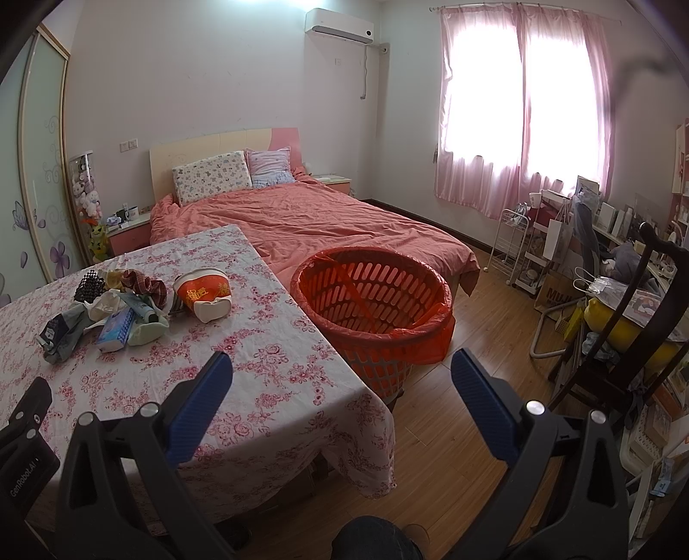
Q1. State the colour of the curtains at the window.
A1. Pink

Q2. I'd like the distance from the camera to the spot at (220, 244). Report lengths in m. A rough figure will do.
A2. 0.6

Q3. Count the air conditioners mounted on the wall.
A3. One air conditioner

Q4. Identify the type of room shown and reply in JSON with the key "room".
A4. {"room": "bedroom"}

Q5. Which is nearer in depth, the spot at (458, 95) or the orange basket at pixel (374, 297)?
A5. orange basket at pixel (374, 297)

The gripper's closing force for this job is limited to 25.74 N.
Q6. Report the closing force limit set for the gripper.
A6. The gripper's closing force limit is 25.74 N.

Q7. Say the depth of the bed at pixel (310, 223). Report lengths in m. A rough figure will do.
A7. 1.4

